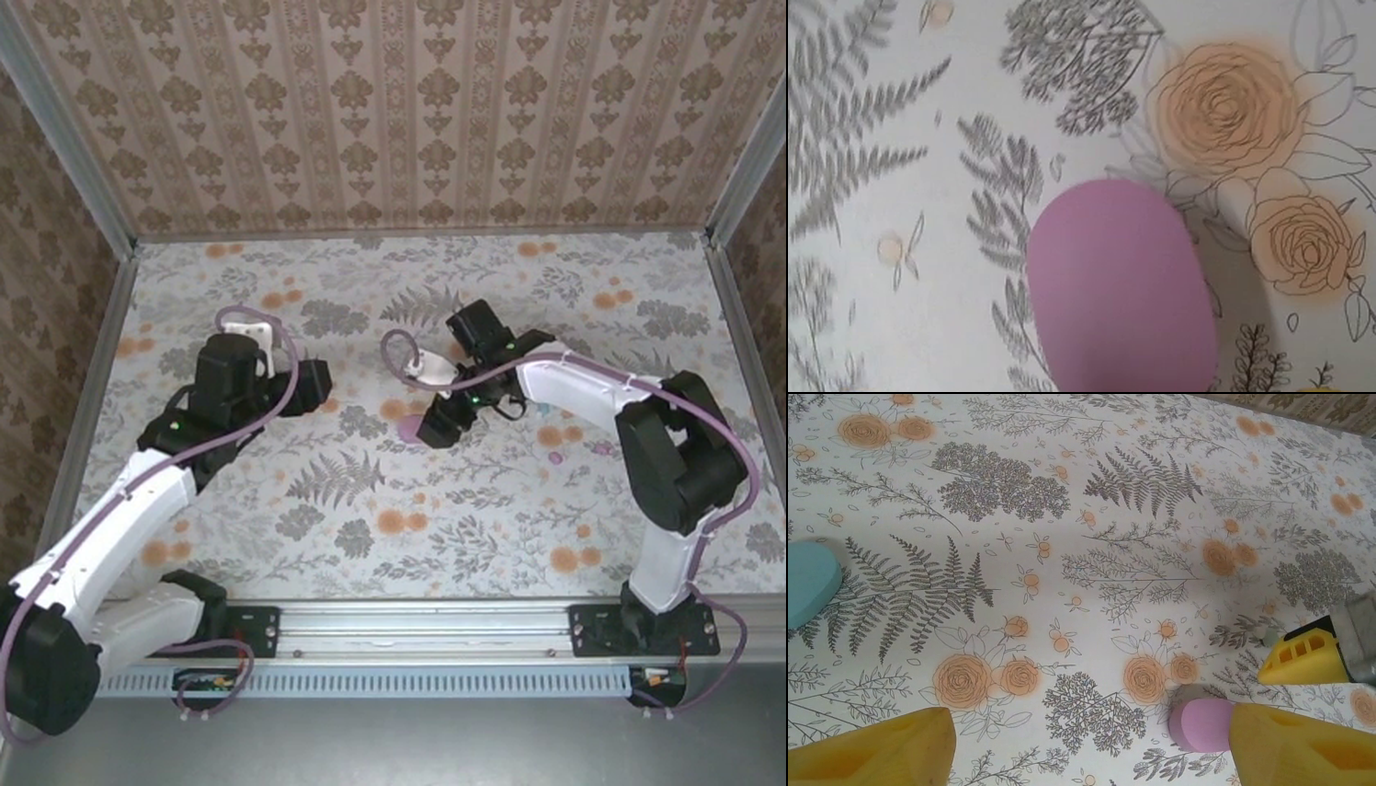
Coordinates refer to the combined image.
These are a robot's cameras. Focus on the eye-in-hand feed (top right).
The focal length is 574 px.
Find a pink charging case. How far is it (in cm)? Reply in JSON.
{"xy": [1119, 303], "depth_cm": 13.0}
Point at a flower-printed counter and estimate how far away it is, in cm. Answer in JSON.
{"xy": [792, 28], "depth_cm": 18.2}
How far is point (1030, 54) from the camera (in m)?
0.169
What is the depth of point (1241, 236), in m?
0.153
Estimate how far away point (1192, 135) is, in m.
0.158
